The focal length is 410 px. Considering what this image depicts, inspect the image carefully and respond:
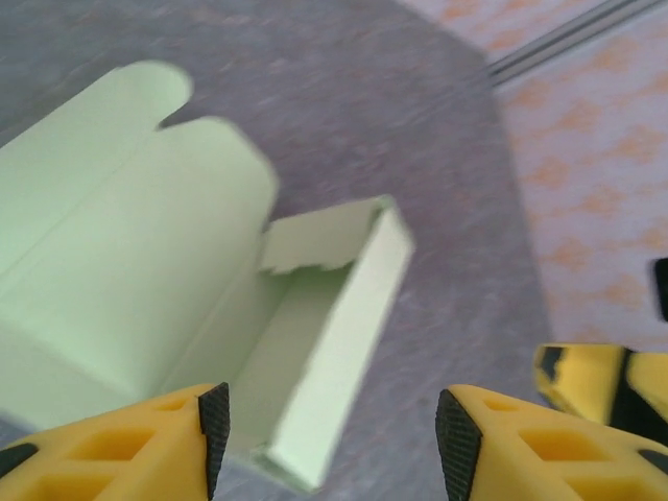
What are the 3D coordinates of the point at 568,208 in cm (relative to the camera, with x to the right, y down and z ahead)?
(39.1, -7.1, 66.6)

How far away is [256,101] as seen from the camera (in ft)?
1.078

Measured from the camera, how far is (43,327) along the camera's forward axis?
206 millimetres

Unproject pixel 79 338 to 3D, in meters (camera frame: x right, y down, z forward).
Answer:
(-0.132, 0.046, 0.215)

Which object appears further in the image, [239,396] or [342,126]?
[342,126]

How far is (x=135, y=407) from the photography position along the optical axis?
77 millimetres

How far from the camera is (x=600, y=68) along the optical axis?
63.0 centimetres

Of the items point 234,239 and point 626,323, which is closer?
point 234,239

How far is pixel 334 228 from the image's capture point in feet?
0.845

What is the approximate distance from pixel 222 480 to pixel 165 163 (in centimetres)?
20.3

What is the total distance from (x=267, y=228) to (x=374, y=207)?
0.340 feet

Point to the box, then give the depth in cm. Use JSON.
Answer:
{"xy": [158, 271], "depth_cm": 25.0}

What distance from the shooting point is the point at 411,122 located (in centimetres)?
48.1

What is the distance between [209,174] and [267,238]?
0.062 m

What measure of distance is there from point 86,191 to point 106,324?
0.076 meters

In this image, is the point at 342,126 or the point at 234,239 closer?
the point at 234,239

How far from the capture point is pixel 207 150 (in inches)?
11.41

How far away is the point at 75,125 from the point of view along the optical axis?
23.4 centimetres
